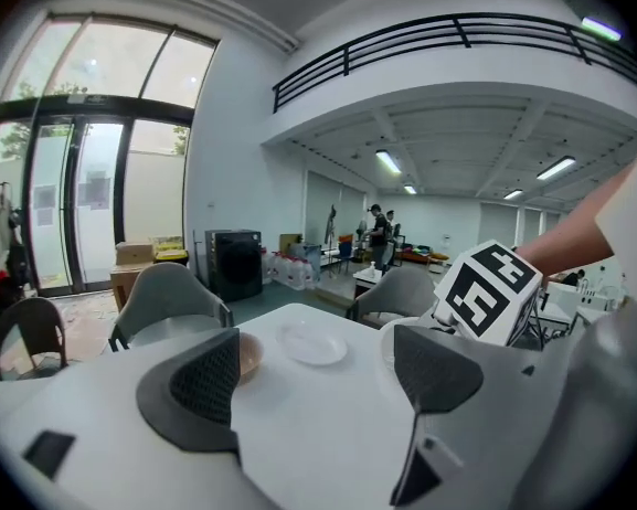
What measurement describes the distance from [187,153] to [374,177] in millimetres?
5959

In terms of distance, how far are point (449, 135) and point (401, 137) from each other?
94.6cm

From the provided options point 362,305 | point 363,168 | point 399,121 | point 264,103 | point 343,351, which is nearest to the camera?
point 343,351

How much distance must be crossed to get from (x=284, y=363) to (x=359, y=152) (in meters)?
4.64

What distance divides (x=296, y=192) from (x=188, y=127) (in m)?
2.71

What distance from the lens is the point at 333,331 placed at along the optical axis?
0.48 metres

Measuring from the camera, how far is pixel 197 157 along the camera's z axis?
2208mm

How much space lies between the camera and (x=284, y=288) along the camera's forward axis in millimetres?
2947

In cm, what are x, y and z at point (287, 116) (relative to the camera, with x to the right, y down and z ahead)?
(-54.9, -243.5, 241.1)

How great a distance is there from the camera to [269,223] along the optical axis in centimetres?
358.5

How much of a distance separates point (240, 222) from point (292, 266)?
52.59 inches

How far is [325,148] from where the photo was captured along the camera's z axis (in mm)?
3773

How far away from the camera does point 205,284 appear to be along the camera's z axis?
244.4cm

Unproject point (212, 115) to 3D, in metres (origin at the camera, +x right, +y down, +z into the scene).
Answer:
(-1.906, -2.476, 2.154)

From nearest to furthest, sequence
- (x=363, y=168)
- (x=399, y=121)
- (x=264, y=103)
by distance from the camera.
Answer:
(x=399, y=121)
(x=264, y=103)
(x=363, y=168)

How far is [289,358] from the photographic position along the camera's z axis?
372mm

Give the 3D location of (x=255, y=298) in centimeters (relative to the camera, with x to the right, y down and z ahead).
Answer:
(-95.7, 67.1, 245.3)

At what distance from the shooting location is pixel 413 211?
5.99 m

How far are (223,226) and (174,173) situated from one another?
1.32 metres

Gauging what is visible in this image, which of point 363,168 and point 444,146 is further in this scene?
point 363,168

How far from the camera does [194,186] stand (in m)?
2.31

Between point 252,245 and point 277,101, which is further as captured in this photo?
point 277,101

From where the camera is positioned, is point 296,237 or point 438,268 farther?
point 438,268
